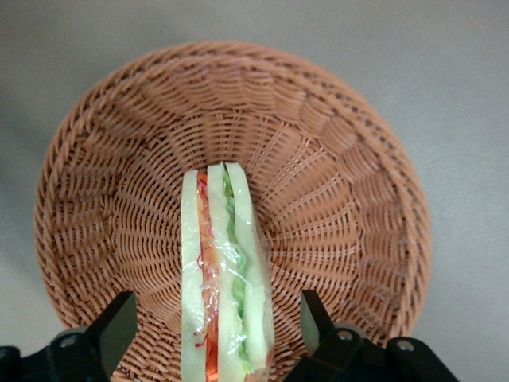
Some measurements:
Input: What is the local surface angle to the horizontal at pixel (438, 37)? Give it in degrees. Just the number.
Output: 0
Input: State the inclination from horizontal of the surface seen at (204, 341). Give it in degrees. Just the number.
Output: 31
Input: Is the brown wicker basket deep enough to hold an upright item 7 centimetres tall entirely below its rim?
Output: no
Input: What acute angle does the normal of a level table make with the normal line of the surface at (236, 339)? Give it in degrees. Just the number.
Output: 41
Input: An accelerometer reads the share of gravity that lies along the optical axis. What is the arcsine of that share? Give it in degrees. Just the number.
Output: 75
